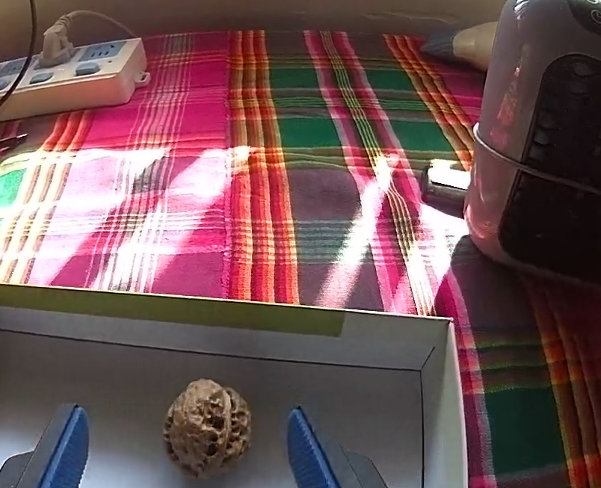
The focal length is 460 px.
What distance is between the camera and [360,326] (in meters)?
0.152

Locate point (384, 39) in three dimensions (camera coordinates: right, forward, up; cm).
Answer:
(8.8, 40.4, 19.2)

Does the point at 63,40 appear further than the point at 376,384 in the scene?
Yes

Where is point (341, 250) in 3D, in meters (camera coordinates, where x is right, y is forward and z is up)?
(0.020, 0.215, -0.003)

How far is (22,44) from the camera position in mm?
410

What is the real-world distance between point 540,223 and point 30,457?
0.199 meters

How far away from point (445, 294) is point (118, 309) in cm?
13.9

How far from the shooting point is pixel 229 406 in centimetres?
13.4

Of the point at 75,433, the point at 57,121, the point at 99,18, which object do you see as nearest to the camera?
the point at 75,433

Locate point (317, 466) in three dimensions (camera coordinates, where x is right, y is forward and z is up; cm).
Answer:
(0.5, 9.1, -4.7)

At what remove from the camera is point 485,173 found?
7.41 inches

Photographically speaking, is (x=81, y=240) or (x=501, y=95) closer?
(x=501, y=95)

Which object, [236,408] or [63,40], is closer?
[236,408]

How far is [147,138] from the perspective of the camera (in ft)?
0.903

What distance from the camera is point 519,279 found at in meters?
0.210

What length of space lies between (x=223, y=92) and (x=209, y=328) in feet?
0.702

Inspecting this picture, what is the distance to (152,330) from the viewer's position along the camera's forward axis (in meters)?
0.161

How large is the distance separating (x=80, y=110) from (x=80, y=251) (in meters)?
0.151

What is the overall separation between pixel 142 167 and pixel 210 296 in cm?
10.3

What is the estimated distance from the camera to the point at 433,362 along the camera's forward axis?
0.516ft

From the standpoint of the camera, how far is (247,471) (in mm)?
142

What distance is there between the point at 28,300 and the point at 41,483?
0.340 feet

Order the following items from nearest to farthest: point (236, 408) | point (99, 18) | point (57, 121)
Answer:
point (236, 408)
point (57, 121)
point (99, 18)
